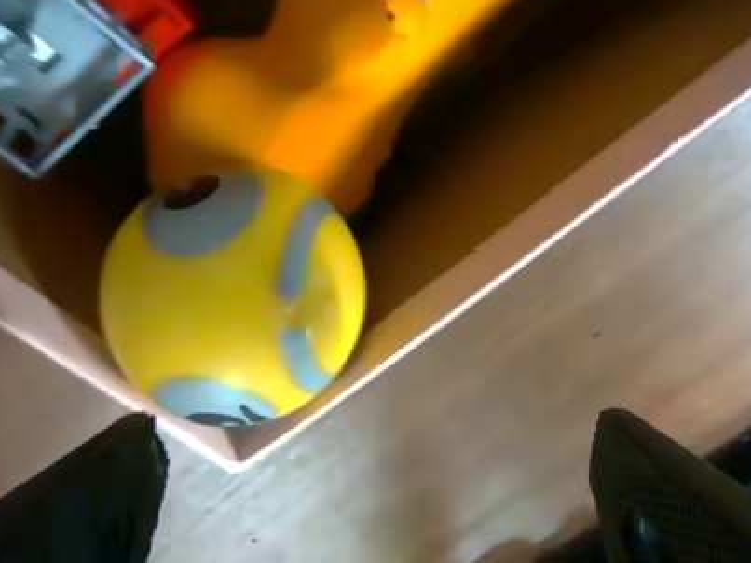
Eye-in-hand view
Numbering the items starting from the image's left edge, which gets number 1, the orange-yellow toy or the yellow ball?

The yellow ball

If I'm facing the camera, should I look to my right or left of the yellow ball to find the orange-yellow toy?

Left

